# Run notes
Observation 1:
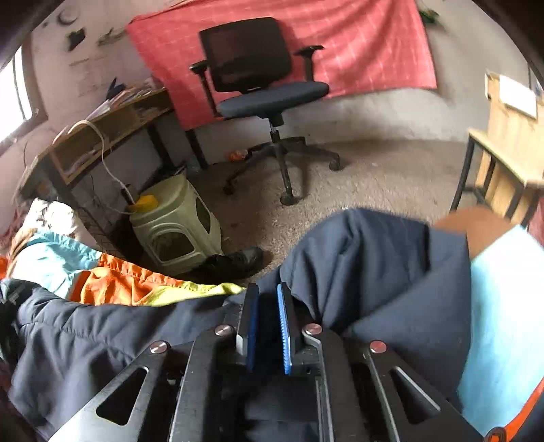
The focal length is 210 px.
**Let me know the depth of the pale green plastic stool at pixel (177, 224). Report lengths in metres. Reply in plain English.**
Seen from the camera, the pale green plastic stool at pixel (177, 224) lies at a depth of 0.625 m.

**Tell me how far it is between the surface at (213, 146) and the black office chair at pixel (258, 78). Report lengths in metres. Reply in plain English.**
A straight line from the surface at (213, 146) to the black office chair at pixel (258, 78) would be 0.629 m long.

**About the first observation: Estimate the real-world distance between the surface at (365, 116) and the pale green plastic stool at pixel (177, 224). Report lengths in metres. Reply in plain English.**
The surface at (365, 116) and the pale green plastic stool at pixel (177, 224) sit about 1.314 m from each other.

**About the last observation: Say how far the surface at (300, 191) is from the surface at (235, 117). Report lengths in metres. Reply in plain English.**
The estimated distance from the surface at (235, 117) to the surface at (300, 191) is 0.477 m.

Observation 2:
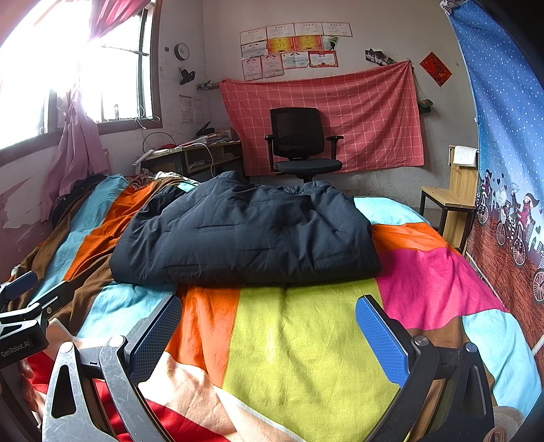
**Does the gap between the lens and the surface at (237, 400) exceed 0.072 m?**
Yes.

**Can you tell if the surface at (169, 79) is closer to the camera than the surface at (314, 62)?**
Yes.

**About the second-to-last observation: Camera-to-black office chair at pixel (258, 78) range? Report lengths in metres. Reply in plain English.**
The distance from the camera to the black office chair at pixel (258, 78) is 0.885 m.

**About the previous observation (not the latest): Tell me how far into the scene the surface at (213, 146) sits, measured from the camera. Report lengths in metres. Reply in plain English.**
The camera depth at the surface at (213, 146) is 1.376 m.

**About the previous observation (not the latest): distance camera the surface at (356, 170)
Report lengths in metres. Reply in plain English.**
The distance between the lens and the surface at (356, 170) is 1.029 m.

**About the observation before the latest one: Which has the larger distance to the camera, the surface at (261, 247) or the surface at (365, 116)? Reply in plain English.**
Comparing the surface at (261, 247) with the surface at (365, 116), the object at greater depth is the surface at (365, 116).

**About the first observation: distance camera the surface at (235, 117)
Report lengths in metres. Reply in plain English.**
The z-distance from the camera to the surface at (235, 117) is 0.713 m.

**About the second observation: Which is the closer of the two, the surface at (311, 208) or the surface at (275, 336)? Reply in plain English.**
Weighing the surface at (311, 208) against the surface at (275, 336) for camera distance, the nearer is the surface at (275, 336).

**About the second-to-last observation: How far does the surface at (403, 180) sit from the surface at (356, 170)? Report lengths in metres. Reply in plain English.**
The Euclidean distance from the surface at (356, 170) to the surface at (403, 180) measures 0.271 m.

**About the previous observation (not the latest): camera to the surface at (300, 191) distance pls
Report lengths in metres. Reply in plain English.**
The surface at (300, 191) has a depth from the camera of 1.004 m.

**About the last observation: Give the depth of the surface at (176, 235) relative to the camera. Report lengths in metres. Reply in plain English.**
The camera is separated from the surface at (176, 235) by 0.324 m.

